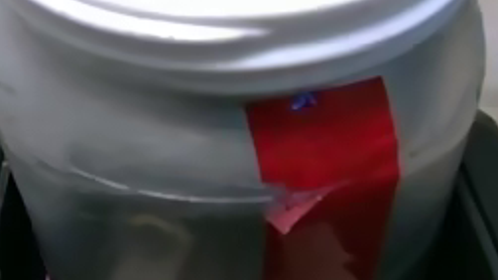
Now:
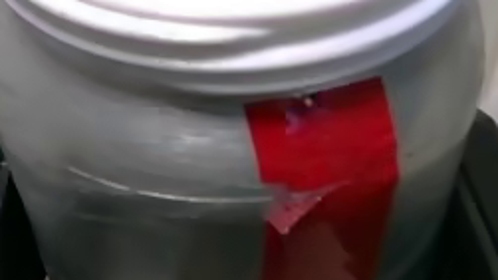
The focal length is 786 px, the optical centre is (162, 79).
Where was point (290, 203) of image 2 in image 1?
on the gripper
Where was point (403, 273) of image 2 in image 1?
on the gripper
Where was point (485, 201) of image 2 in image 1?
on the gripper
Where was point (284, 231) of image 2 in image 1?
on the gripper
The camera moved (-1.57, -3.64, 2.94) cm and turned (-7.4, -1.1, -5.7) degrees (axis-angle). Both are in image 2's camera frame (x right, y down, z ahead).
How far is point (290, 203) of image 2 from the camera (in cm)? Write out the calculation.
Match in image 1: it moves with the camera, so can't triangulate
Estimated depth ≈ 6.9 cm
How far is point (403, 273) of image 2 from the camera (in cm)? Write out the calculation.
Match in image 1: it moves with the camera, so can't triangulate
Estimated depth ≈ 8.5 cm
